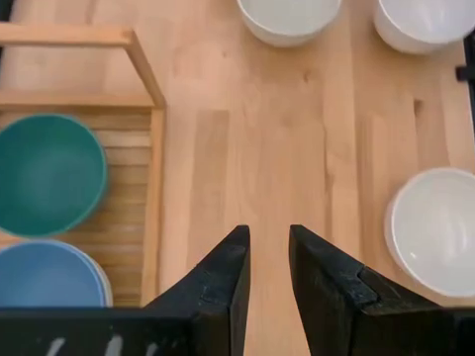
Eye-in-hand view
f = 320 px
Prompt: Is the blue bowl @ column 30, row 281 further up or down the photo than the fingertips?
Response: down

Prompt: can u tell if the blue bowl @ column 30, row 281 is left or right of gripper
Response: left

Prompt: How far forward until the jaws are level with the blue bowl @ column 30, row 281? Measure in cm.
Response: 21.1 centimetres

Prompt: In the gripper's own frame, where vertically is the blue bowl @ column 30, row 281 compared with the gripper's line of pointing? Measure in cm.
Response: down by 18.2 centimetres

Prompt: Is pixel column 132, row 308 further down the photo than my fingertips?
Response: yes

